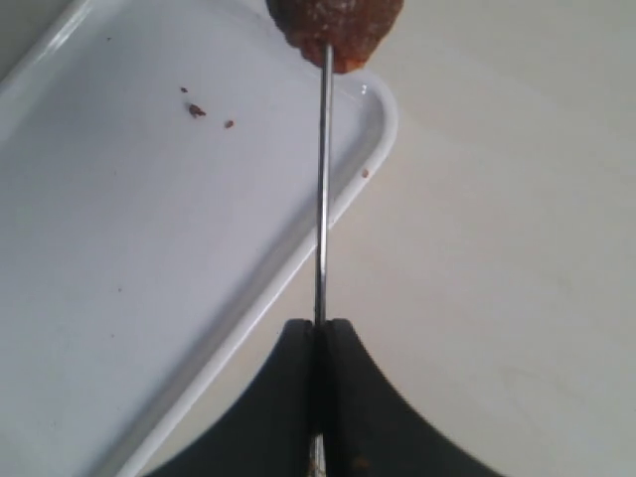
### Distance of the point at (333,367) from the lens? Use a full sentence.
The camera's distance to the point at (333,367) comes out to 9.2 centimeters.

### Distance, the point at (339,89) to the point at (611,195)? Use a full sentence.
distance from the point at (339,89) to the point at (611,195) is roughly 13.1 centimeters

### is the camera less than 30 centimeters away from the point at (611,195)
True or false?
true

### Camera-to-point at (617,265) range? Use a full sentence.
Seen from the camera, the point at (617,265) lies at a depth of 20.8 centimeters.

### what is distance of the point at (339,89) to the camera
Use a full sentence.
The photo places the point at (339,89) at a depth of 24.0 centimeters.

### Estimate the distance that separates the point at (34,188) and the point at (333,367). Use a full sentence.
The segment joining the point at (34,188) and the point at (333,367) has a length of 22.4 centimeters.

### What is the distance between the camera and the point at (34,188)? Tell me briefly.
The point at (34,188) is at a depth of 25.4 centimeters.

